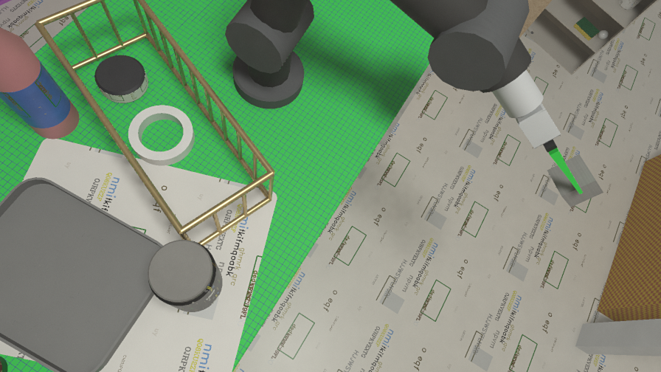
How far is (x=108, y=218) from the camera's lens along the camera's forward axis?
71.8cm

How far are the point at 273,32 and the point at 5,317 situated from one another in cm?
58.7

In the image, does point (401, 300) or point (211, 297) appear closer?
point (211, 297)

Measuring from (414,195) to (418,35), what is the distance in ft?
2.765

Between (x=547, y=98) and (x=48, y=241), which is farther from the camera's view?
(x=547, y=98)

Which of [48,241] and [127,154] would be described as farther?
[48,241]

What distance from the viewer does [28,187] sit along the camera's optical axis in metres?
0.713

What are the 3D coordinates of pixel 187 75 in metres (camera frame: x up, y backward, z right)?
(0.213, -0.836, -0.276)

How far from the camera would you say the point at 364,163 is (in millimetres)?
831

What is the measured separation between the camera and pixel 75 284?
26.64 inches

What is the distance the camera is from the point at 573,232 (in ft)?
5.780

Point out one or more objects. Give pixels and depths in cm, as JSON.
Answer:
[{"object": "jar", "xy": [185, 276], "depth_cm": 56.9}, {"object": "block", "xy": [580, 178], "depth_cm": 66.2}, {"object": "can", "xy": [121, 79], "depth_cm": 77.2}]

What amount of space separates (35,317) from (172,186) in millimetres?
280

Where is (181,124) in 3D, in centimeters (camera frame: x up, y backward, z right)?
(11.0, -77.3, -26.6)

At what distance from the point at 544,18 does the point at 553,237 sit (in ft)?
3.665

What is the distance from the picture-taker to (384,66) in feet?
3.009

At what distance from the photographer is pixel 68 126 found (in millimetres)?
744

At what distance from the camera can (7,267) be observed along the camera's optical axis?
0.670m
